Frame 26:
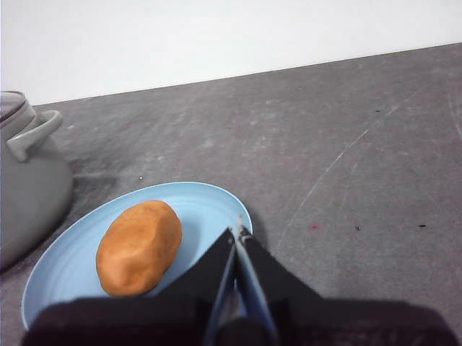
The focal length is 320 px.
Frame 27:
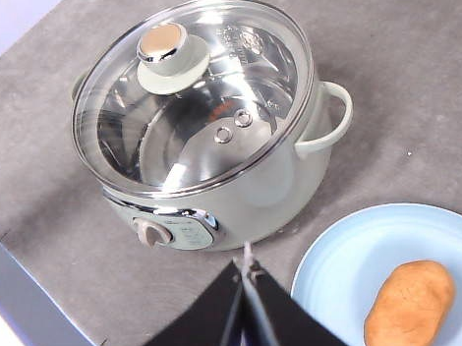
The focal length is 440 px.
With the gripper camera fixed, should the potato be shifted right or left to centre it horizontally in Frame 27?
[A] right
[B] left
[B] left
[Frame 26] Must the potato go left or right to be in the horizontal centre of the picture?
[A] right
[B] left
[A] right
